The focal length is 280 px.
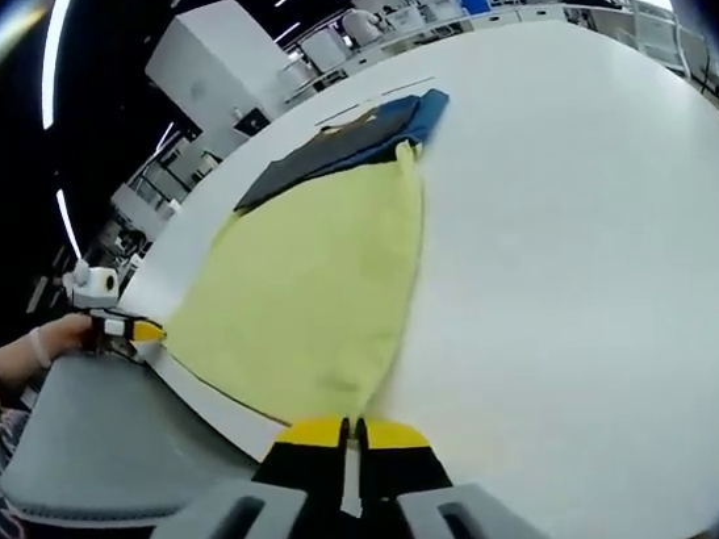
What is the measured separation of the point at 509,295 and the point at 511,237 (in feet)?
0.12

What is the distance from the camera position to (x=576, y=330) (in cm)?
8.7

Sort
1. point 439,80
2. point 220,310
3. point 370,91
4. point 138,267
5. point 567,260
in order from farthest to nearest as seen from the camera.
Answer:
point 138,267 → point 370,91 → point 439,80 → point 220,310 → point 567,260

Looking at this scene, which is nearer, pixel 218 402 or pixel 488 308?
pixel 488 308

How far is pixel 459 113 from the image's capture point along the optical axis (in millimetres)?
252

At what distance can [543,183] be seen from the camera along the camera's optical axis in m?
0.14

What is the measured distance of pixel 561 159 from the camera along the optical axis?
14.2 centimetres

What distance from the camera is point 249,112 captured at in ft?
8.20

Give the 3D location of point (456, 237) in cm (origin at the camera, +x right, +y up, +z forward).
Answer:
(5.6, 1.9, 15.4)

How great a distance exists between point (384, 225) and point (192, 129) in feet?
12.80

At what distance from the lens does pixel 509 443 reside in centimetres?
7.7

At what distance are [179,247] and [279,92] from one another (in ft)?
9.16

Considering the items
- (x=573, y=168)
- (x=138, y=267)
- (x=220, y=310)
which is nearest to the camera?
(x=573, y=168)

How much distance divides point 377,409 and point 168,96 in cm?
399.7

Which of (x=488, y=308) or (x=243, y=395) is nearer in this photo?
(x=488, y=308)

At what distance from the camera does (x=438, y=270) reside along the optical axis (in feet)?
0.48

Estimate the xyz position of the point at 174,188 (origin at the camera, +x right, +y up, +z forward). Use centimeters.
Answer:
(-392.5, 180.6, 481.3)

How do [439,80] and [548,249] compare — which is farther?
[439,80]

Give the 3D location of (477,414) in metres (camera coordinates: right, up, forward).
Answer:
(0.047, -0.056, 0.091)

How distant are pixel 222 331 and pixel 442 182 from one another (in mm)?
227

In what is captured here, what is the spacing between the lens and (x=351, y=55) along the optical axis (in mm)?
2002

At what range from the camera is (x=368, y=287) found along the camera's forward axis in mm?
165
